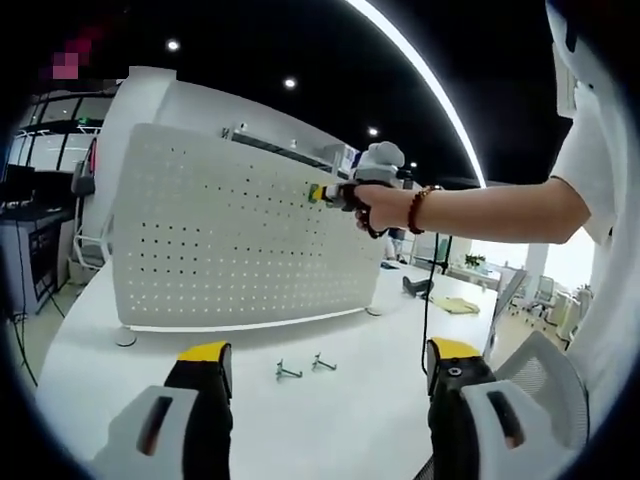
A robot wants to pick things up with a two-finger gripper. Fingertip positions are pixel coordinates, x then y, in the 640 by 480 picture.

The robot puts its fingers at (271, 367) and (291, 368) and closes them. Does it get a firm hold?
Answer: Yes

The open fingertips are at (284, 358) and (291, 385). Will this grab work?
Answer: No

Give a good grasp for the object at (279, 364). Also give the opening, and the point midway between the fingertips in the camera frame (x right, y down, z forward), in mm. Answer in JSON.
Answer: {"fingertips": [[274, 384], [285, 360]], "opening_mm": 69, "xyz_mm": [-76, 213, 303]}

